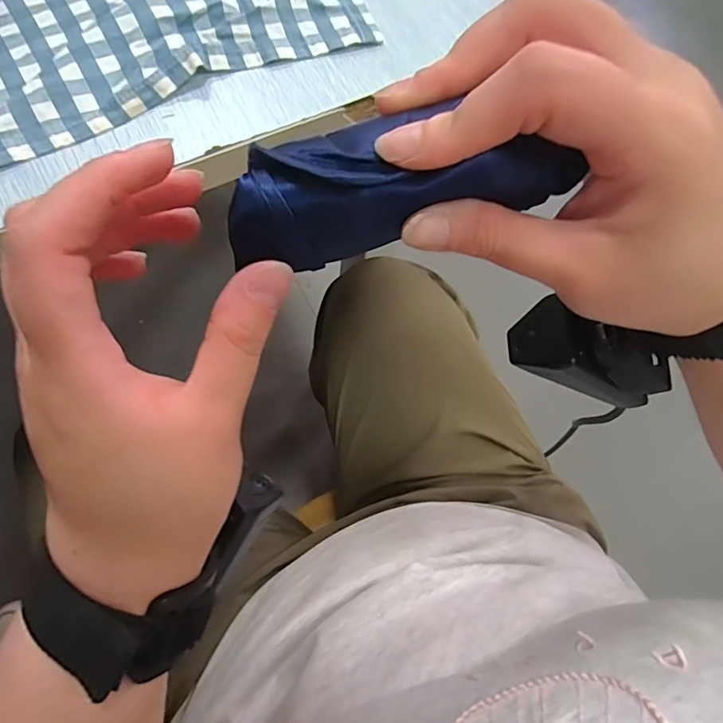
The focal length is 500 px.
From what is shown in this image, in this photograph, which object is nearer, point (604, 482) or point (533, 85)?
point (533, 85)

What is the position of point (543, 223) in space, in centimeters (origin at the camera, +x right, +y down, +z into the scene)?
(5.3, -4.0, 14.4)

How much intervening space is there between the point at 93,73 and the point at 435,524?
13.68 inches

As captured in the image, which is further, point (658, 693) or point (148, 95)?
point (148, 95)

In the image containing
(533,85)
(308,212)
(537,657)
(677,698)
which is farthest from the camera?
(537,657)

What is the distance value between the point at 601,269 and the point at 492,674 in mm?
174

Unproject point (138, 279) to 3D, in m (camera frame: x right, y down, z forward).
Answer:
(-0.081, -0.030, 0.179)

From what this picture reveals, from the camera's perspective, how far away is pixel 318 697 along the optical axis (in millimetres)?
256

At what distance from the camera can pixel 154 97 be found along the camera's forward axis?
0.879ft

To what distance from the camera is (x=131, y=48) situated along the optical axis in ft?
0.908

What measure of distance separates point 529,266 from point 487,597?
0.207m

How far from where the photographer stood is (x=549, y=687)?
0.185 metres

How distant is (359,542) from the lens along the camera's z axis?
36.0 centimetres

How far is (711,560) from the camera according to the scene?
569 millimetres

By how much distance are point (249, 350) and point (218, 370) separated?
0.42 inches

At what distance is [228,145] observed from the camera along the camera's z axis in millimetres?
264

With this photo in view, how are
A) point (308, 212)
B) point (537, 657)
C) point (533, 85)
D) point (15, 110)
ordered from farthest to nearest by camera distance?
point (15, 110) > point (537, 657) > point (308, 212) > point (533, 85)

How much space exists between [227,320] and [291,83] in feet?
0.669

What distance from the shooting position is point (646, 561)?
0.614m

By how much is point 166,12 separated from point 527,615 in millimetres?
389

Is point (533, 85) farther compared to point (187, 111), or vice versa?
point (187, 111)

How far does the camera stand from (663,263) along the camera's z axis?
0.140 m

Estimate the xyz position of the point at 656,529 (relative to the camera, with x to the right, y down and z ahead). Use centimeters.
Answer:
(35.9, 20.4, 60.4)
